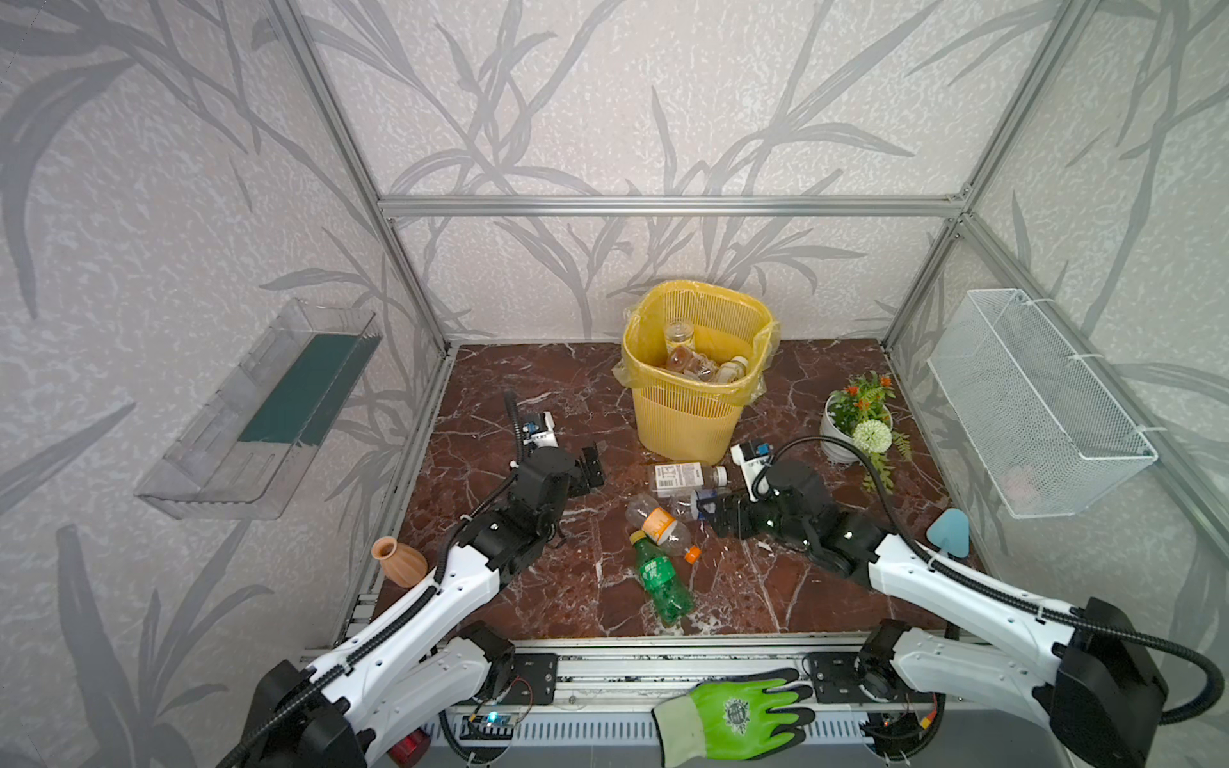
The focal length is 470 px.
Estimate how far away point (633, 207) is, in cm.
99.0
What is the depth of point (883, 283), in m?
1.141
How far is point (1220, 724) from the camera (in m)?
0.566
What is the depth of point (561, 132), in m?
0.871
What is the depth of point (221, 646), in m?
0.633
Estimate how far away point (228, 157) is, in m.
0.646
